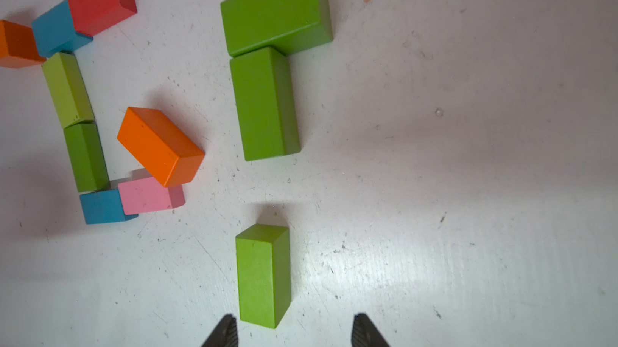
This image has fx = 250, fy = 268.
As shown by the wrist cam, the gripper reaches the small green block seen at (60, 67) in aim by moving up.
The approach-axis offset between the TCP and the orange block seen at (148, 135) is 0.124 m.
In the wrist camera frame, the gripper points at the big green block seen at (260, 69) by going up.
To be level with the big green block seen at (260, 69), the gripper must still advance 0.103 m.
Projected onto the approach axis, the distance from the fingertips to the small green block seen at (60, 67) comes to 0.193 m.
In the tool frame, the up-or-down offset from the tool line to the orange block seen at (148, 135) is 0.032 m up.
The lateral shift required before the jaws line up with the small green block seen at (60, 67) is 0.223 m left.
